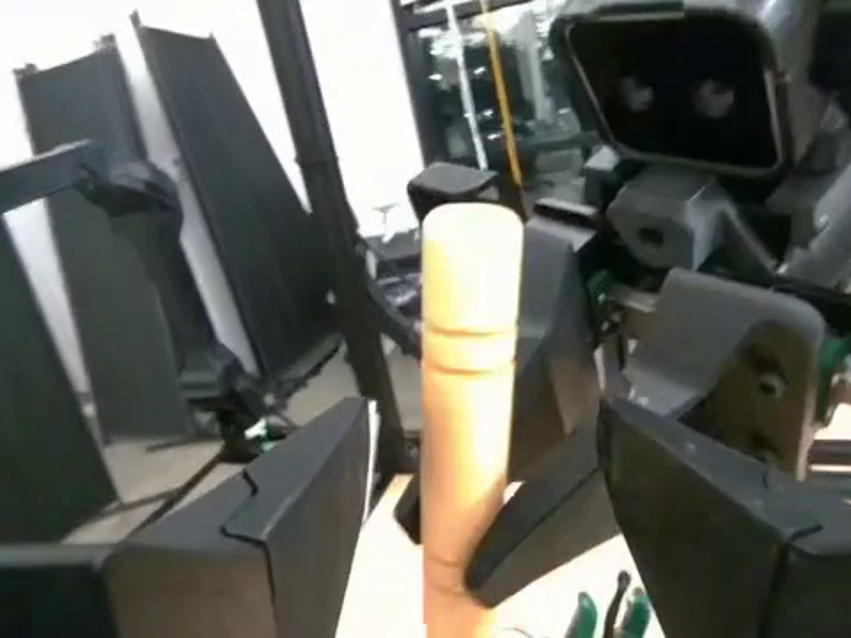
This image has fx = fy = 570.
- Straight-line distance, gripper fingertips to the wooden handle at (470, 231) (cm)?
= 3.7
